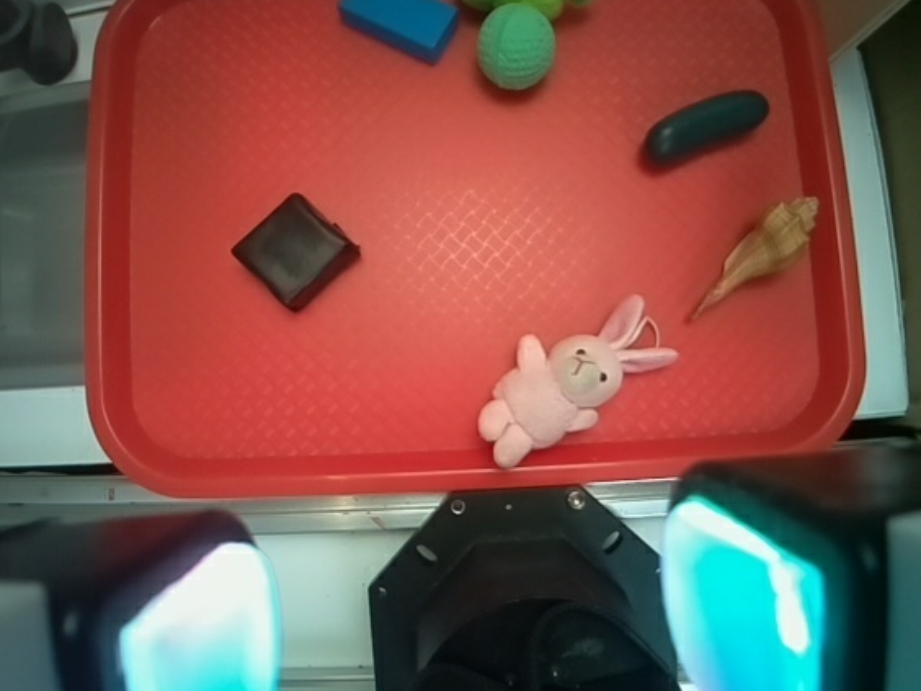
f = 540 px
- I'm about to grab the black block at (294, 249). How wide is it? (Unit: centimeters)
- 4.4 cm
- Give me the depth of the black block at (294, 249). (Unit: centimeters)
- 26.0 cm
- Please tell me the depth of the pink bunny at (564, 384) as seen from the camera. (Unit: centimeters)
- 24.9 cm
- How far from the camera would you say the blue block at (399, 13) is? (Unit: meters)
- 0.281 m
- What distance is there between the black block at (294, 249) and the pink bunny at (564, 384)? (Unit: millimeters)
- 144 mm
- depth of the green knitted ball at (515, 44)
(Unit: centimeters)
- 25.7 cm
